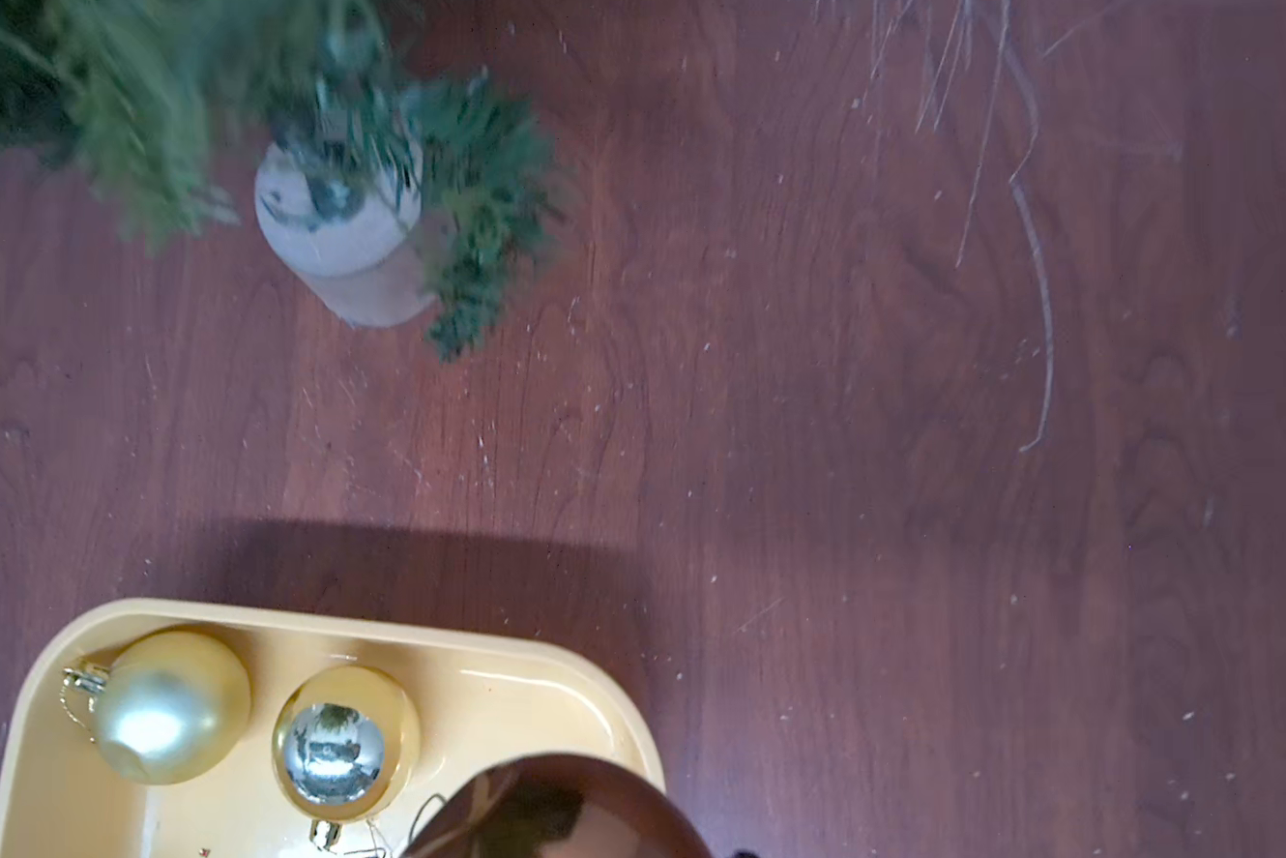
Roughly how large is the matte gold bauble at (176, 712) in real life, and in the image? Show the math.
Actual span: about 5.3 cm
Edges: (120, 656), (221, 757)
Apparent span = sqrt((221 - 120)^2 + (757 - 656)^2) = 143 px
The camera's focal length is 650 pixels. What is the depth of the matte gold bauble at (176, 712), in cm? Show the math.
Distance from the camera = focal length * actual span / apparent span = 650 * 5.3 / 143 = 24.1 cm
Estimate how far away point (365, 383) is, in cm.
31.5
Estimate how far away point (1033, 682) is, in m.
0.27
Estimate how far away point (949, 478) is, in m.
0.28
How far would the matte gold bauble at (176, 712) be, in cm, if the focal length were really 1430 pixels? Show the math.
Distance from the camera = focal length * actual span / apparent span = 1430 * 5.3 / 143 = 53.0 cm
